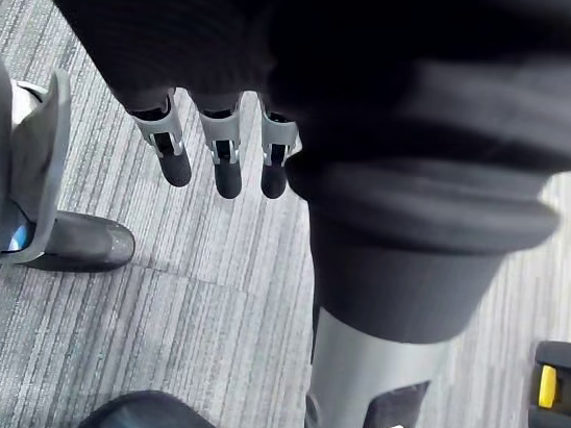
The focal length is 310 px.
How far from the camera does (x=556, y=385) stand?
108.1cm

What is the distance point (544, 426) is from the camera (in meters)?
1.01

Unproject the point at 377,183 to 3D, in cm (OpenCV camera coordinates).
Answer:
(1.6, -0.5, 5.5)

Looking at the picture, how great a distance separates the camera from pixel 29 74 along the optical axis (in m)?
0.45

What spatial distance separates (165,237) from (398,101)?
50.4 cm

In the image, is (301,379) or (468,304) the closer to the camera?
(468,304)

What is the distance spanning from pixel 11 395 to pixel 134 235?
0.25 meters

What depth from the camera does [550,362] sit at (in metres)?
1.07

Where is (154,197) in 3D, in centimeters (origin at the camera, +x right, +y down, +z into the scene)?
(-20.8, -2.6, 50.4)

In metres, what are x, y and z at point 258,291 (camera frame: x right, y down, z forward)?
(-0.050, 0.142, 0.568)

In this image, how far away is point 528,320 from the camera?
1007 mm

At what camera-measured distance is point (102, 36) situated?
68 mm

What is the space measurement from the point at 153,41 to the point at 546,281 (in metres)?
1.43

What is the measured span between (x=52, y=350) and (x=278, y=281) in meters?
0.35

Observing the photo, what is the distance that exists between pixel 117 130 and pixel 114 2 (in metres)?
0.49

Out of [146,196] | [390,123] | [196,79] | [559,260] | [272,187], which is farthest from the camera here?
[559,260]

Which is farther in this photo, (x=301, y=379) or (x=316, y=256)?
(x=301, y=379)

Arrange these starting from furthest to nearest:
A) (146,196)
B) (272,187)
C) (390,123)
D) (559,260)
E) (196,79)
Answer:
1. (559,260)
2. (146,196)
3. (272,187)
4. (196,79)
5. (390,123)

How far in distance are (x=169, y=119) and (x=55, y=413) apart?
1.596 ft

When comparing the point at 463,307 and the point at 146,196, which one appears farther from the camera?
the point at 146,196

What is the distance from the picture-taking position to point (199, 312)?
1.689 ft

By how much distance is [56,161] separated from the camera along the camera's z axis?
0.15 metres

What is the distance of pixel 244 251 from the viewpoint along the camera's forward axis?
565 mm
